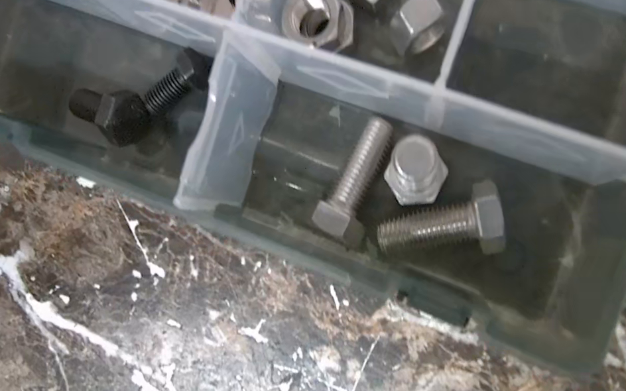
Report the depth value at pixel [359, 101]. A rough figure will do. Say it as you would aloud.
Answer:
nineteen centimetres
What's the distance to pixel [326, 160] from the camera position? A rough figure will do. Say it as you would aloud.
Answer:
twenty-one centimetres
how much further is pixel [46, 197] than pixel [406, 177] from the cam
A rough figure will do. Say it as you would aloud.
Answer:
ten centimetres
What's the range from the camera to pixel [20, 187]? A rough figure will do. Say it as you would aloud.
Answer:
twenty-five centimetres
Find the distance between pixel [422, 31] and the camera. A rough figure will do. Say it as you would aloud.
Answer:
eighteen centimetres
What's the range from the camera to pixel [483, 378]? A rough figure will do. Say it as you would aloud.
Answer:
eighteen centimetres
